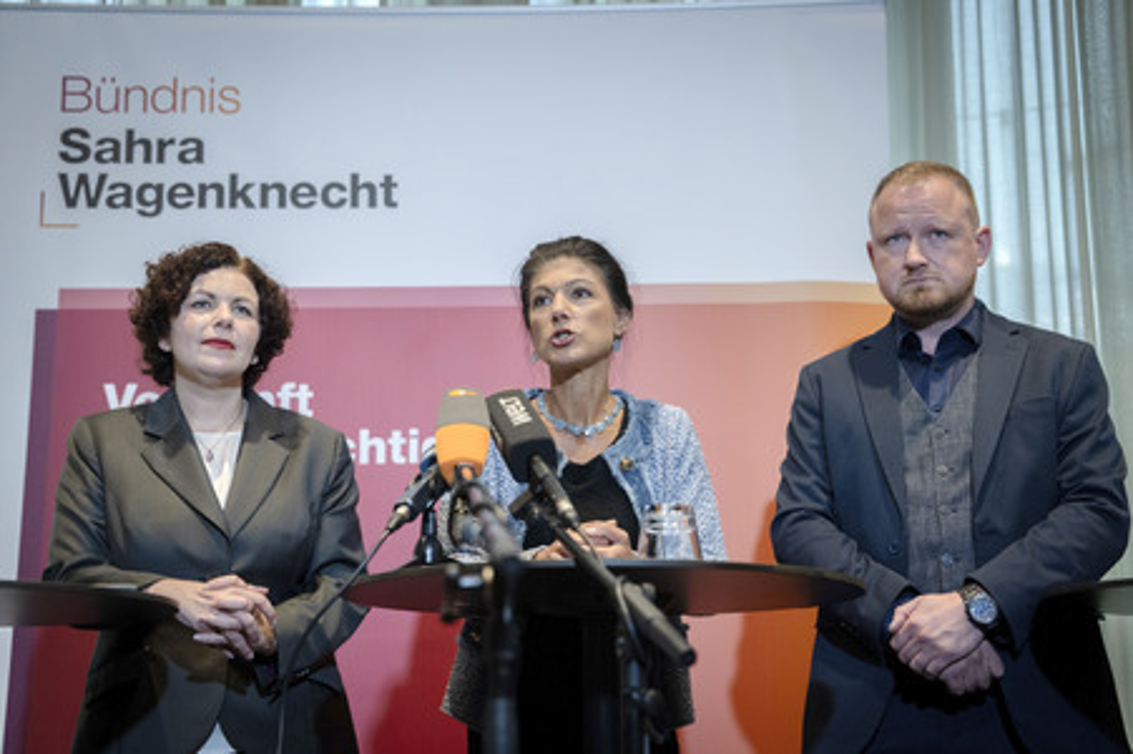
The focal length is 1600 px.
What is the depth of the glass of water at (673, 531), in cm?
205.0
